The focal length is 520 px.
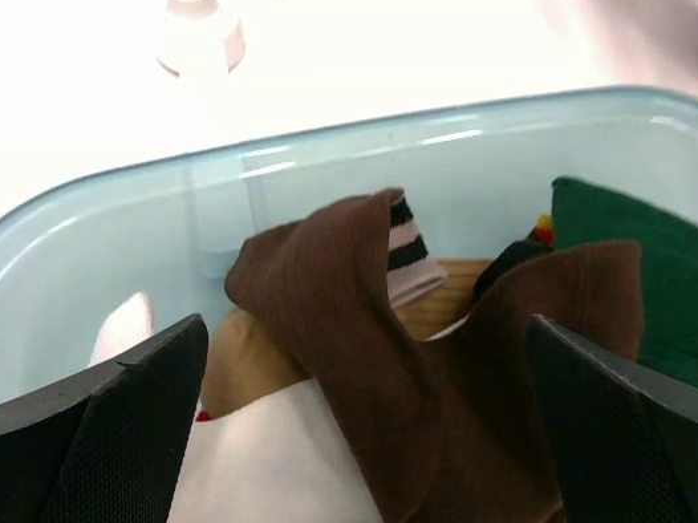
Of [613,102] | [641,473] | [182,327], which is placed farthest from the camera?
[613,102]

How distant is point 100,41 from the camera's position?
1.180 ft

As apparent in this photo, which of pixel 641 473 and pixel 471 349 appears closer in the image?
pixel 641 473

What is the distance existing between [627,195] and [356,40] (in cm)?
22.7

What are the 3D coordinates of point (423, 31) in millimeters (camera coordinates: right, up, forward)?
(54, 165, 373)

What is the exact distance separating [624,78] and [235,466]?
0.354 meters

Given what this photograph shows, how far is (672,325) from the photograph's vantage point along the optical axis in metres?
0.187

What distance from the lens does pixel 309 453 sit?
181 mm

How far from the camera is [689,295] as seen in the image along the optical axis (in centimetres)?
18.6

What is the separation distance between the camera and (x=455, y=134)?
0.713ft

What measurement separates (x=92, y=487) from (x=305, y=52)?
32.6 centimetres

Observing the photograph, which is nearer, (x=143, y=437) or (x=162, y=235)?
(x=143, y=437)

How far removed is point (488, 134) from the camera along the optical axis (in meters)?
0.220

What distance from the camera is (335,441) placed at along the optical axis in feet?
0.597

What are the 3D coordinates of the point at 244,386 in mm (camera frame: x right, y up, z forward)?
(-38, -46, 193)

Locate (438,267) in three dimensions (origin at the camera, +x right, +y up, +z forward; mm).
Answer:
(39, -3, 223)

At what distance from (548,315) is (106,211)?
0.164 m

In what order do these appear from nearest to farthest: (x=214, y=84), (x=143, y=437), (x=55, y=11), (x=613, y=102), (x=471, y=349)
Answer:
(x=143, y=437)
(x=471, y=349)
(x=613, y=102)
(x=214, y=84)
(x=55, y=11)

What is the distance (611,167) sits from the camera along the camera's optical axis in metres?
0.232

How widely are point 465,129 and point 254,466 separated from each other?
15.5 cm

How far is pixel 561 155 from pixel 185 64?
0.751ft

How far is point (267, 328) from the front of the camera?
0.194m
